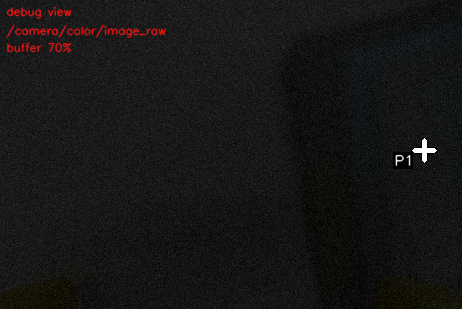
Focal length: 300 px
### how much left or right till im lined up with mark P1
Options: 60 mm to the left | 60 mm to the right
60 mm to the right

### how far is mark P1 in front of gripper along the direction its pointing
15 mm

